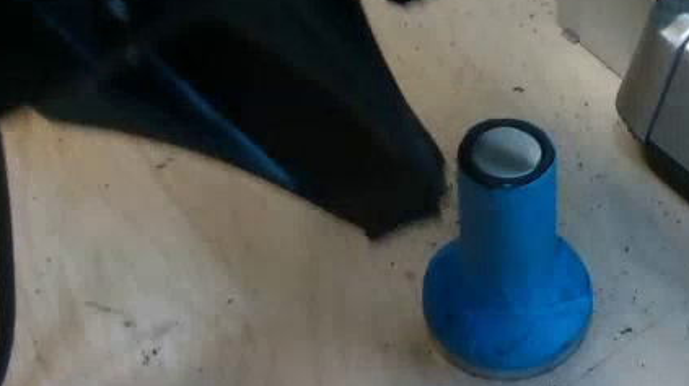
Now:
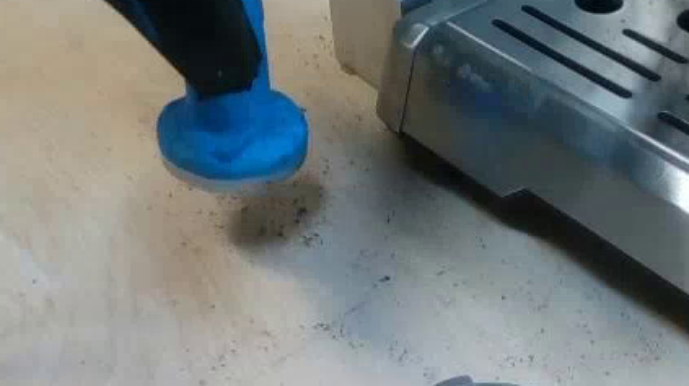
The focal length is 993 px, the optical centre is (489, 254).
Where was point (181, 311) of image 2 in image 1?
[393, 356]
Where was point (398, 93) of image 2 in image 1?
[649, 95]
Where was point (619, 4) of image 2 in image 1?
out of view
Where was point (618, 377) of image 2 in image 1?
out of view
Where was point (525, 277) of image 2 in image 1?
out of view
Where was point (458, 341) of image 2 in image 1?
out of view
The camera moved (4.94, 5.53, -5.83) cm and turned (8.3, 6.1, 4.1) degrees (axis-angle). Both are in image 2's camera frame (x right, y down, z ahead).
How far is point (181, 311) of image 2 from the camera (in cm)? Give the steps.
In image 1: (393, 356)
Lens distortion: small
Corrected for the turn = (393, 356) rotated by (-8.3, -6.1, -4.1) degrees = (294, 518)
Disparity in y = 518 - 311 = 207 px
Pixels from centre = 518 - 254 = 264 px
Depth = (focal length · move down - pixels from centre · move ahead) / disparity = (993 · 5.53 - 264 · (-5.83)) / 207 = (5491.29 - (-1539.12)) / 207 = 7030.41 / 207 = 34.0 cm
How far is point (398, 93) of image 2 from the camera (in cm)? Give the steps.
In image 1: (649, 95)
Lens distortion: small
Corrected for the turn = (649, 95) rotated by (-8.3, -6.1, -4.1) degrees = (534, 234)
Disparity in y = 234 - 93 = 141 px
Pixels from centre = 234 - 254 = -20 px
Depth = (focal length · move down - pixels from centre · move ahead) / disparity = (993 · 5.53 - (-20) · (-5.83)) / 141 = (5491.29 - 116.6) / 141 = 5374.69 / 141 = 38.1 cm
